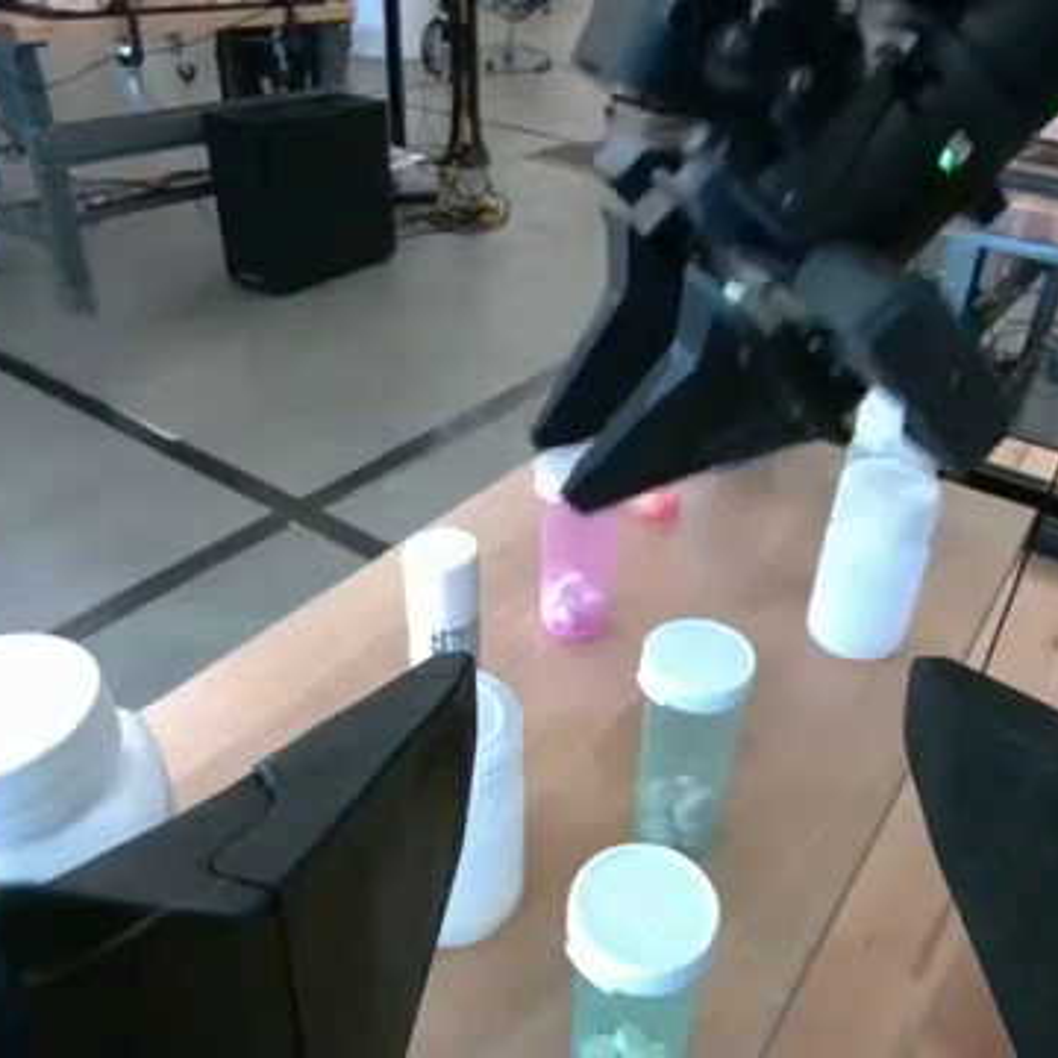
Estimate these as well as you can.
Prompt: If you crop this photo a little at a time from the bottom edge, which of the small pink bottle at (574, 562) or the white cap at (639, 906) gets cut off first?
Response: the white cap

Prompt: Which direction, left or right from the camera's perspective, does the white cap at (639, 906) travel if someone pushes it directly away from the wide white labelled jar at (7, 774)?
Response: right

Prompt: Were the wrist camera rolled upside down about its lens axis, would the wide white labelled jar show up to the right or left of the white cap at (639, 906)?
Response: right

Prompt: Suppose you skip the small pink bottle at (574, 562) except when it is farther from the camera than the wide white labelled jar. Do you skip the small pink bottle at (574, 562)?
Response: no

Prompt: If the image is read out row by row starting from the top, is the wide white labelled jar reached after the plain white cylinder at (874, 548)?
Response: yes

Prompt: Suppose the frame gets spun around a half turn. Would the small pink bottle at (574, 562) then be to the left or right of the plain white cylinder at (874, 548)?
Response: right

